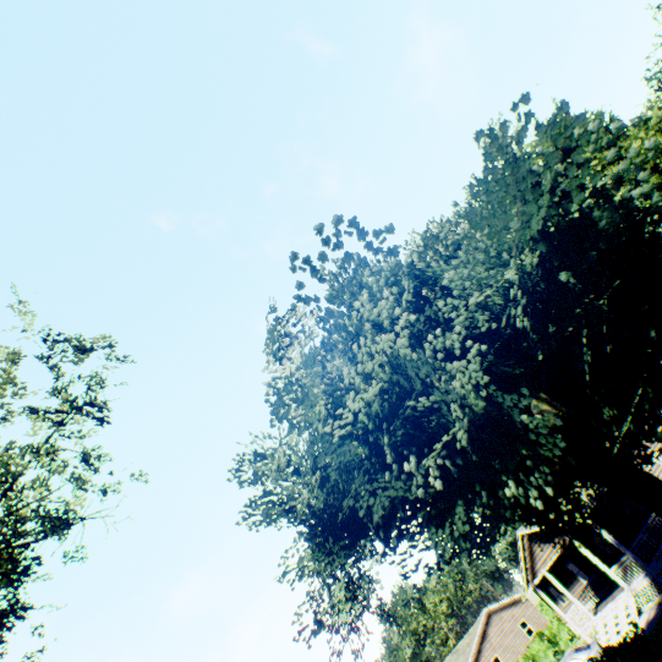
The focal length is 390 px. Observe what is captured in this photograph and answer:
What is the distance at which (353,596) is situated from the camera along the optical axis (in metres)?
9.47

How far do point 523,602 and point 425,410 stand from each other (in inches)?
2088

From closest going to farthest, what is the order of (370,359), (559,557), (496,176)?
(496,176) → (370,359) → (559,557)

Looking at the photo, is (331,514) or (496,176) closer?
(496,176)

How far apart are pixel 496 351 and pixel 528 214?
12.5ft

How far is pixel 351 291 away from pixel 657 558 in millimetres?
23200

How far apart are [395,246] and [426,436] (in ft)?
15.0

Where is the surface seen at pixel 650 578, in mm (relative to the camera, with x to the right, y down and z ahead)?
(16438, 12656, 20251)

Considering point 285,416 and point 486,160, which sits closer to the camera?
point 486,160

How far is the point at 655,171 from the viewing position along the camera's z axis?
2944 centimetres

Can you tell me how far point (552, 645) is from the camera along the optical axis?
116ft

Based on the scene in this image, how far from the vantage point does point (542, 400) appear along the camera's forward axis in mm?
8586

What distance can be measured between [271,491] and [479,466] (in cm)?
633

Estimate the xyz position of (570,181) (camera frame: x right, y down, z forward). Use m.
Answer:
(3.47, -2.16, 5.42)

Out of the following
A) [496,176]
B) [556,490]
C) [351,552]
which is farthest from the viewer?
[556,490]

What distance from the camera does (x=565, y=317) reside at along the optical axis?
303 inches

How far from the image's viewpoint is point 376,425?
8031 millimetres

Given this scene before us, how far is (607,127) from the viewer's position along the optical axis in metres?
32.4

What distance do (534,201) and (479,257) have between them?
5.21ft

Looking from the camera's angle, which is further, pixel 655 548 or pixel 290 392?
pixel 655 548

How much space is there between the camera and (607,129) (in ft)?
107

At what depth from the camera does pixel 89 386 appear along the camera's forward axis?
16006 millimetres

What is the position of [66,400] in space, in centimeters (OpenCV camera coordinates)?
(-965, 252, 1488)
